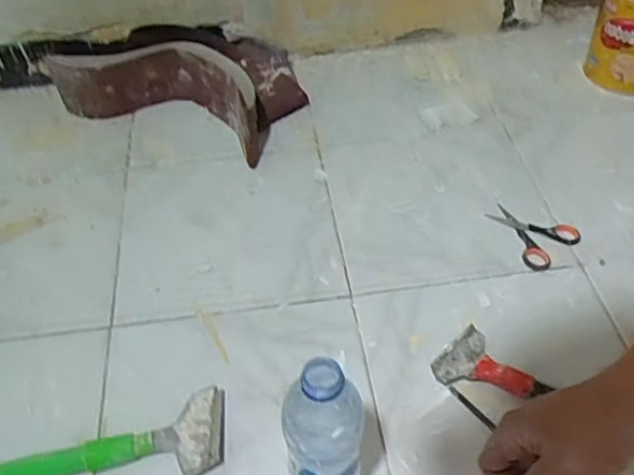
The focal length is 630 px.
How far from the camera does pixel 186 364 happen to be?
28.98 inches

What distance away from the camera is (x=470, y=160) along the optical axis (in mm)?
966

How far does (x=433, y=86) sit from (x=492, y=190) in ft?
0.938

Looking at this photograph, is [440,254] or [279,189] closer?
[440,254]

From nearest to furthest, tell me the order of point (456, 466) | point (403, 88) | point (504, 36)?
1. point (456, 466)
2. point (403, 88)
3. point (504, 36)

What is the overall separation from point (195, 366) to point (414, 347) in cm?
25.9

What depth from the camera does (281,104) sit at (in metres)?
1.057

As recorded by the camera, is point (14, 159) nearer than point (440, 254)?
No

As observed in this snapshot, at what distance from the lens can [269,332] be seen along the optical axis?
2.486 ft

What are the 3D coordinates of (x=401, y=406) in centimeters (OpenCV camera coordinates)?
(9.3, 18.6, 68.7)

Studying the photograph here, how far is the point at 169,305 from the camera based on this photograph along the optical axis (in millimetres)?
790

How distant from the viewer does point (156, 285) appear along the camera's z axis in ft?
2.653

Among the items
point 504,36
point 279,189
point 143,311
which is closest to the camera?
point 143,311

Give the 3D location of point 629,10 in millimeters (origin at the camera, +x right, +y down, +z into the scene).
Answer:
(509, -371, 1020)

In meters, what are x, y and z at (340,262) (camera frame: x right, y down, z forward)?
(0.031, 0.034, 0.834)

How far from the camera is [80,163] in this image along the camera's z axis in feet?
3.301

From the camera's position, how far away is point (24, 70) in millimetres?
1138

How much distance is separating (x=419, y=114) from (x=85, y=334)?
0.626 m

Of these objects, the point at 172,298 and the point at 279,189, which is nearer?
the point at 172,298

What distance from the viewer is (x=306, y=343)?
2.455 ft

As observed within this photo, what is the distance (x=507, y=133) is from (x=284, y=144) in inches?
14.29

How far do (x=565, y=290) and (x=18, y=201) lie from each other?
0.784 m

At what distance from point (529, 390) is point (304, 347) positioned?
0.837 ft
